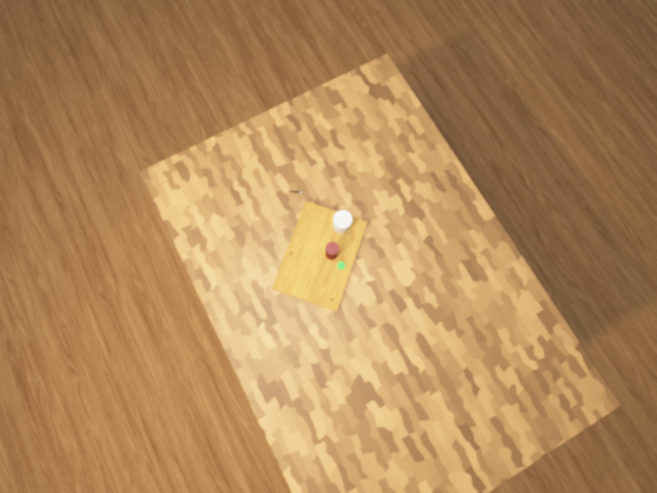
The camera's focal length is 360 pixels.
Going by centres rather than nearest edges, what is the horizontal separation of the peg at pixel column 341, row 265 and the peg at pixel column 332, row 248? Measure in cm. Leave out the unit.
3.3
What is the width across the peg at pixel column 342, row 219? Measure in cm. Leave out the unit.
3.8
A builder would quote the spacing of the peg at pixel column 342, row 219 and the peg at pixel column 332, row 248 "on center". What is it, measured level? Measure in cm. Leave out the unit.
6.9
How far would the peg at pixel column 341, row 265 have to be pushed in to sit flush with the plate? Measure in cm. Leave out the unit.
0.8
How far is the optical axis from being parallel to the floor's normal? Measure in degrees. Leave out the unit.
12
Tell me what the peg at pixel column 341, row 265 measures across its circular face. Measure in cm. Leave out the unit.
1.7
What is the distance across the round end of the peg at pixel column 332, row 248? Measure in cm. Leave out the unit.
2.7
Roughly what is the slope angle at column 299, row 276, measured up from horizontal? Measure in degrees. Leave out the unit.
0
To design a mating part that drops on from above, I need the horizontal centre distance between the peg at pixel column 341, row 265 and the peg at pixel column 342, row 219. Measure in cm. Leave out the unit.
9.1
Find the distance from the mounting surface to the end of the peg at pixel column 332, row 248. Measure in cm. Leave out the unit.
6.4
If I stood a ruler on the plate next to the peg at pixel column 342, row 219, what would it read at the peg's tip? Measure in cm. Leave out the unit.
4.7
